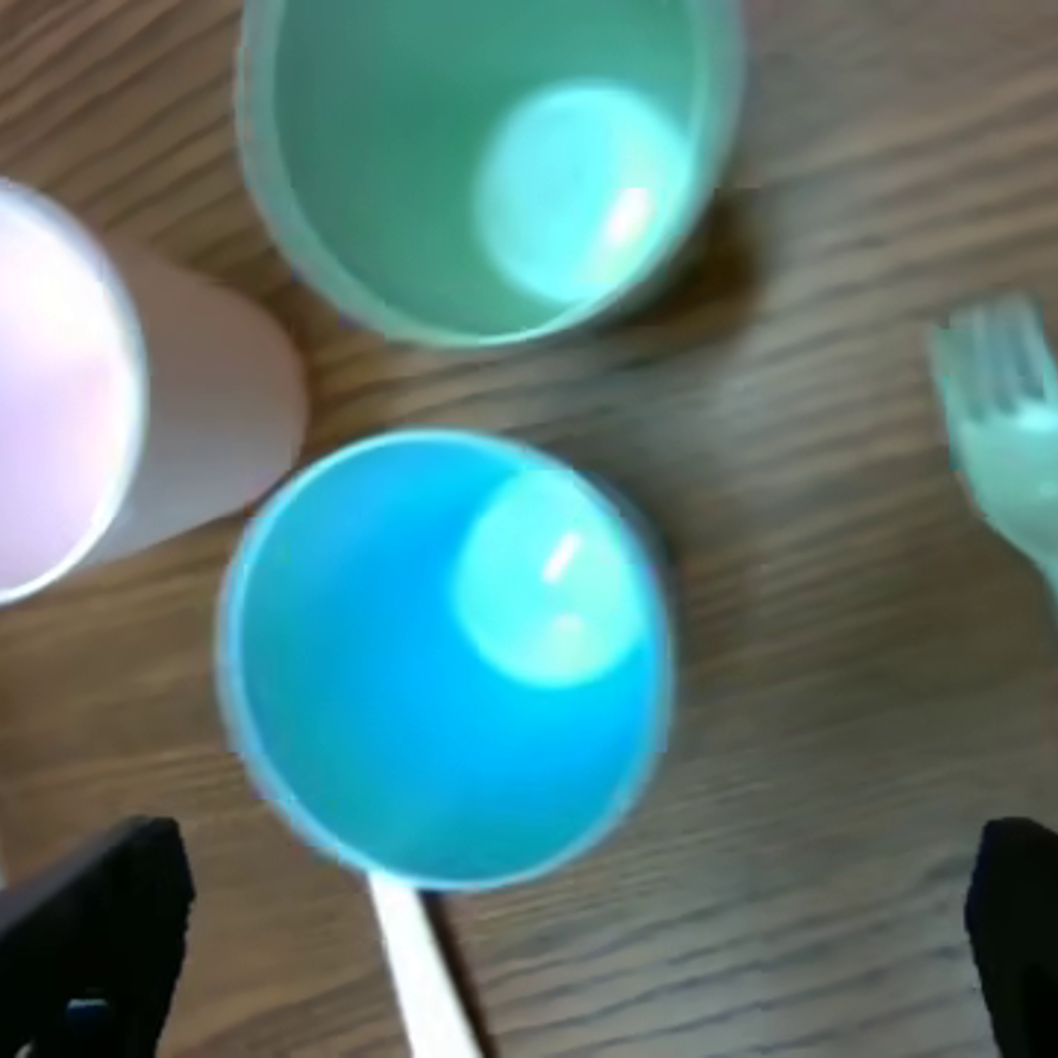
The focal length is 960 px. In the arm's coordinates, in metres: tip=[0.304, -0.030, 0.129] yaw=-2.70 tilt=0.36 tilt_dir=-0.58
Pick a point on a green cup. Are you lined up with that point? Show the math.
Green cup: at (486, 136)
Going straight down, the gripper lands at: (634, 708)
Gap right in the image ≈ -0.047 m
Gap up in the image ≈ 0.109 m
Image right, in the arm's axes = (cos(yaw), sin(yaw)) = (cos(-2.70), sin(-2.70)) = (-0.904, -0.427)
Image up, in the arm's axes = (-sin(yaw), cos(yaw)) = (0.427, -0.904)
Move = gap right × image right + gap up × image up = -0.047 × (-0.904, -0.427) + 0.109 × (0.427, -0.904) = (0.089, -0.078) m
Goal = tip + move = (0.304, -0.030) + (0.089, -0.078) = (0.393, -0.108) m
Distance to move = √(0.089² + (-0.078)²) = 0.118 m
Lined up (within 0.02 m)? 0.118 ≥ 0.02, so no
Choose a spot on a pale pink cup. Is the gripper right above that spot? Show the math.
Pale pink cup: at (39, 395)
Going straight down, the gripper lands at: (634, 708)
Gap right in the image ≈ -0.127 m
Gap up in the image ≈ 0.049 m
Image right, in the arm's axes = (cos(yaw), sin(yaw)) = (cos(-2.70), sin(-2.70)) = (-0.904, -0.427)
Image up, in the arm's axes = (-sin(yaw), cos(yaw)) = (0.427, -0.904)
Move = gap right × image right + gap up × image up = -0.127 × (-0.904, -0.427) + 0.049 × (0.427, -0.904) = (0.136, 0.010) m
Goal = tip + move = (0.304, -0.030) + (0.136, 0.010) = (0.440, -0.020) m
Distance to move = √(0.136² + 0.010²) = 0.136 m
Lined up (within 0.02 m)? 0.136 ≥ 0.02, so no
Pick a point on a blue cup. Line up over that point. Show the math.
Blue cup: at (445, 659)
Going straight down, the gripper lands at: (634, 708)
Gap right in the image ≈ -0.055 m
Gap up in the image ≈ -0.013 m (measured in the arm's xy plane; from this camera angle, the point appears above the landing spot)
Image right, in the arm's axes = (cos(yaw), sin(yaw)) = (cos(-2.70), sin(-2.70)) = (-0.904, -0.427)
Image up, in the arm's axes = (-sin(yaw), cos(yaw)) = (0.427, -0.904)
Move = gap right × image right + gap up × image up = -0.055 × (-0.904, -0.427) + (-0.013) × (0.427, -0.904) = (0.044, 0.035) m
Goal = tip + move = (0.304, -0.030) + (0.044, 0.035) = (0.348, 0.005) m
Distance to move = √(0.044² + 0.035²) = 0.056 m
Lined up to begin with (within 0.02 m)? 0.056 ≥ 0.02, so no
